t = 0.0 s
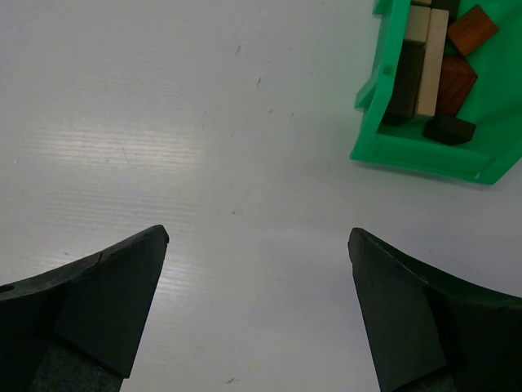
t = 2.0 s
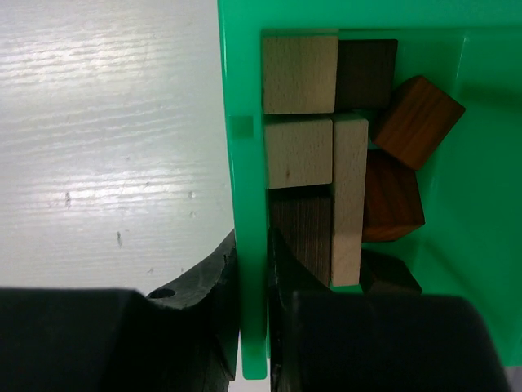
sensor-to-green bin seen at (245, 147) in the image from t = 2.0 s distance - 0.092 m
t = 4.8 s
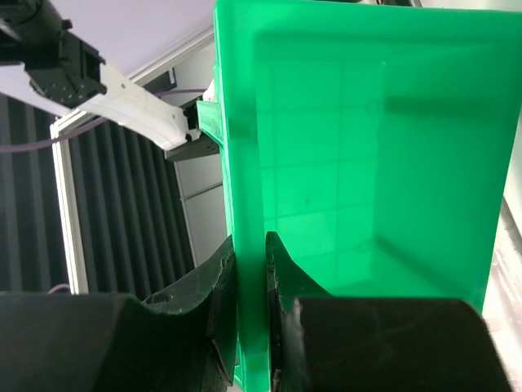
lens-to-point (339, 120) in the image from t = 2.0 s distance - 0.136 m
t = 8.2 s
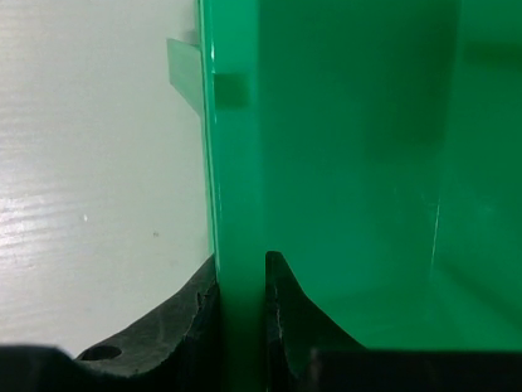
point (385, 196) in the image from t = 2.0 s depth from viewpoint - 0.161 m
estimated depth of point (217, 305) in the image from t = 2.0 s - 0.075 m
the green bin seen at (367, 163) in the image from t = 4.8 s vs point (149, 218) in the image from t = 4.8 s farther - Point (149, 218) in the image from t = 4.8 s
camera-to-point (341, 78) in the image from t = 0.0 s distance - 0.296 m
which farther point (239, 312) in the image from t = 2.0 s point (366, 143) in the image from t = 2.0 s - Point (366, 143) in the image from t = 2.0 s
